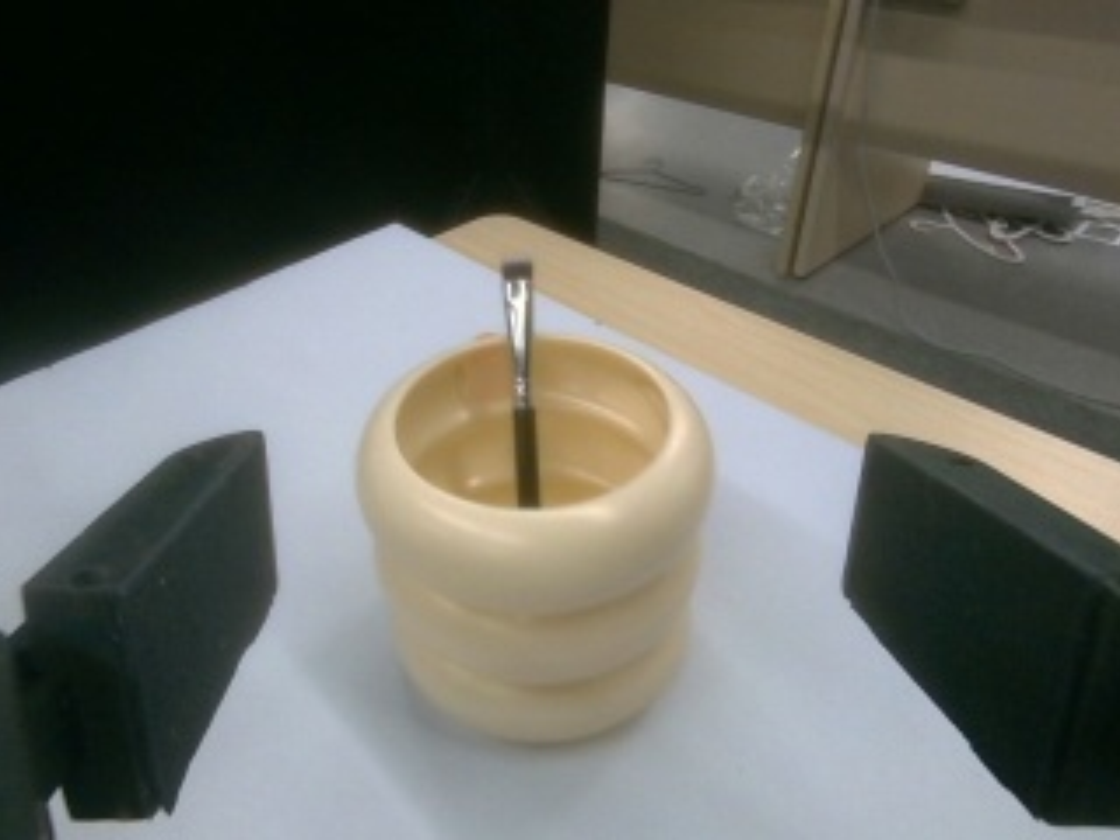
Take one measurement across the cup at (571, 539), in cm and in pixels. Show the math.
True span ~ 8.7 cm
Endpoints: (376, 539), (698, 539)
Apparent span = 698 - 376 = 322 px
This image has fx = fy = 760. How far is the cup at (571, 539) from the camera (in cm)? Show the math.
Distance from the camera = focal length * true span / apparent span = 760 * 8.7 / 322 = 20.5 cm
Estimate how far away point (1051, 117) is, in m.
1.31
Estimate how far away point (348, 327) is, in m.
0.45
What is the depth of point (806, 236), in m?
1.75
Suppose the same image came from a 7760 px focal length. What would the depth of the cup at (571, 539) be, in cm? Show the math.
Distance from the camera = focal length * true span / apparent span = 7760 * 8.7 / 322 = 209.7 cm
